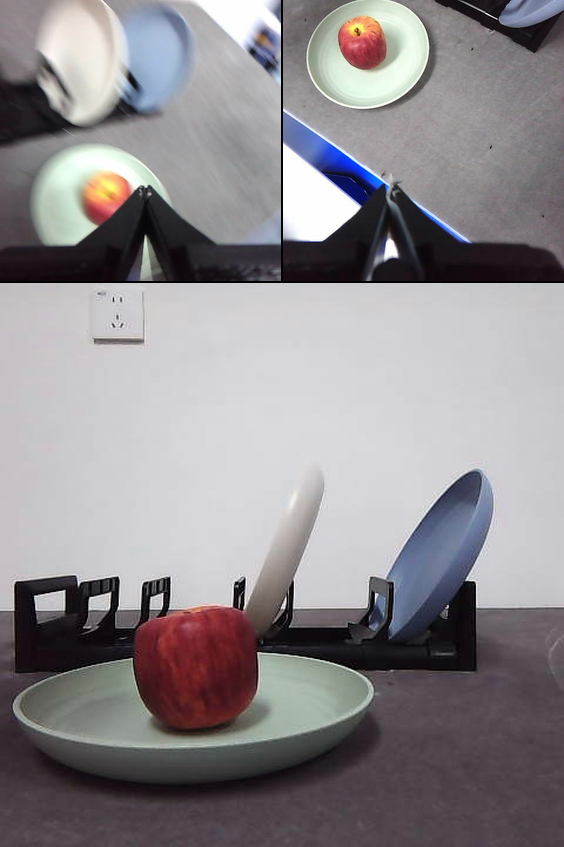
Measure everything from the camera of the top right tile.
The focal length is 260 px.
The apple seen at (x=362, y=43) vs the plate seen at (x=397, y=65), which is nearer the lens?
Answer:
apple
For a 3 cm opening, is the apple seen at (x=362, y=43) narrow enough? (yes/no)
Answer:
no
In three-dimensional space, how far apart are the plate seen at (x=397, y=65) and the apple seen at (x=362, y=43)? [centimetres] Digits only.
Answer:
7.9
